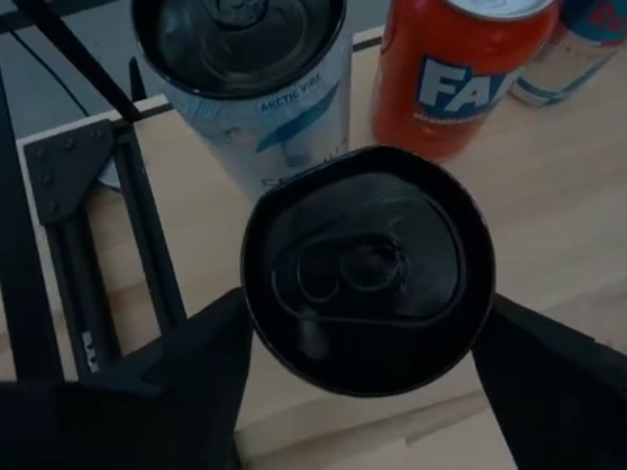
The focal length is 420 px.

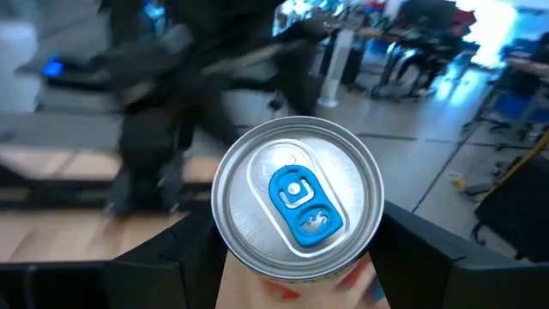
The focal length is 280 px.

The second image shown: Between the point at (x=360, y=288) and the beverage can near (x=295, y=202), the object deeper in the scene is the point at (x=360, y=288).
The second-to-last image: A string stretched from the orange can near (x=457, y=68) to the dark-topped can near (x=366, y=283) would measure 0.111 m.
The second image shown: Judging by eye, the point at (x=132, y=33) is 0.379 m from the camera.
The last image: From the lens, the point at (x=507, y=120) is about 3.592 m away.
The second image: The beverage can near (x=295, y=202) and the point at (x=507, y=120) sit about 4.681 m from each other.
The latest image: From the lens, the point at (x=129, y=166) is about 0.453 m away.
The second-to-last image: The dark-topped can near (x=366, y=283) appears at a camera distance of 0.093 m.
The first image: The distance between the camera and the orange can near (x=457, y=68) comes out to 0.162 m.
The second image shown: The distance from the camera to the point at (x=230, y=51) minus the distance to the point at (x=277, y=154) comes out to 0.094 m.
